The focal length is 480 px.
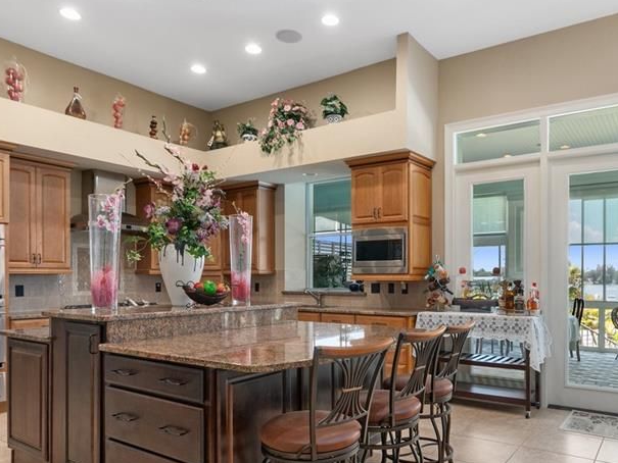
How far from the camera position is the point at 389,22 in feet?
15.3

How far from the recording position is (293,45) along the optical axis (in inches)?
205

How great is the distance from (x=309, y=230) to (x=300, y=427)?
486 centimetres

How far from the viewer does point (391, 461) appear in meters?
2.94

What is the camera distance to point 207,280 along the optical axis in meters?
3.24

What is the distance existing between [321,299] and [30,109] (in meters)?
3.53

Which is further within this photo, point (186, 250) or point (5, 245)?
point (5, 245)

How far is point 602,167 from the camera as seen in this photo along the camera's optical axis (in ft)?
13.5

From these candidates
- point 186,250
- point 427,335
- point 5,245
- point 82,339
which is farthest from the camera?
point 5,245

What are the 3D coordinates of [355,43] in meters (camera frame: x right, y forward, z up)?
(0.52, 5.10, 1.91)

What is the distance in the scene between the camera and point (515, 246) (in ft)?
15.1

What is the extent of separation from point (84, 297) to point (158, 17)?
3172 mm

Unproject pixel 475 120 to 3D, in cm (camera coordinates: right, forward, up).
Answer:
(175, 492, 114)

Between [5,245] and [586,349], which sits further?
[5,245]

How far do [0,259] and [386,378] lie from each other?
150 inches

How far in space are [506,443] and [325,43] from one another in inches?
163

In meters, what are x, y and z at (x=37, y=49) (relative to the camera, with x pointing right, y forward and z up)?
(-2.77, 5.59, 1.86)

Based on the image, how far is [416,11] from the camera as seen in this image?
174 inches

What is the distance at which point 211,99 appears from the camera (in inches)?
272

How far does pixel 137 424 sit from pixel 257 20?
3799 mm

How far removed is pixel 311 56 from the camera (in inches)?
215

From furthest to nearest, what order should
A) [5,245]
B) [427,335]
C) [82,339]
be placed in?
[5,245], [82,339], [427,335]

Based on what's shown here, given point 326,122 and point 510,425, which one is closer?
point 510,425
